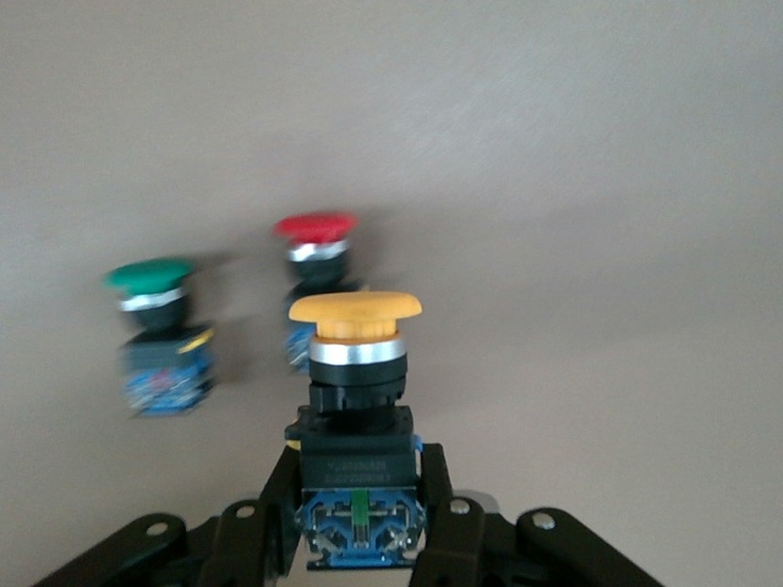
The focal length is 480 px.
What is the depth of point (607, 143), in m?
0.25
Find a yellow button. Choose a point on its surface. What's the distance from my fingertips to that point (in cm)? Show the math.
Where the fingertips would meet: at (362, 467), depth ≈ 16.4 cm
Yellow button: at (362, 317), depth ≈ 13.8 cm
Ahead = object depth − fingertip depth = 13.8 − 16.4 = -2.6 cm
Right of the fingertips ≈ 0.2 cm
Down from the fingertips ≈ -5.3 cm
Straight-line distance = √(ahead² + right² + down²) = √((-2.6)² + 0.2² + (-5.3)²) = 5.9 cm
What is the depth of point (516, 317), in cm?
27.0
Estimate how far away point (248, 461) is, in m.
0.29
